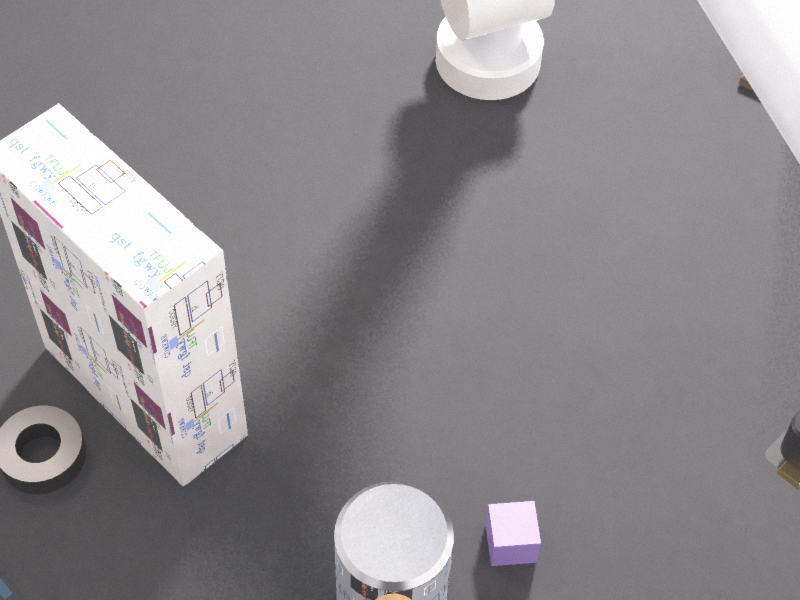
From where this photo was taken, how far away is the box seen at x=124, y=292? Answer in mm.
The box seen at x=124, y=292 sits about 862mm away.
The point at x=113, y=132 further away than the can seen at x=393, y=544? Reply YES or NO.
YES
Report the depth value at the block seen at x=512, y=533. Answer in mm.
It's 992mm away.
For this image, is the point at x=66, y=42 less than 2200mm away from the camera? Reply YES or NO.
YES
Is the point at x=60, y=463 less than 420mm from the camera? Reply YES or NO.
NO
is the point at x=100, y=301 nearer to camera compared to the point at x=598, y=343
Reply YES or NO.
YES
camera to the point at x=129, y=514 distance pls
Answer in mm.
1029mm from the camera.
